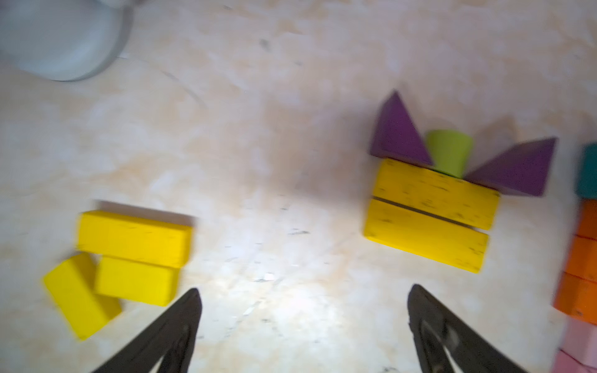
> If the shorter yellow block located at (129,280) were knocked straight sideways toward the closer of the photo's left and right edges, which edge would it head for, right or left?
Left.
> Which way does the shorter yellow block located at (129,280) slide in the picture if it's pulled toward the purple block located at (396,143), left or right?
Right.
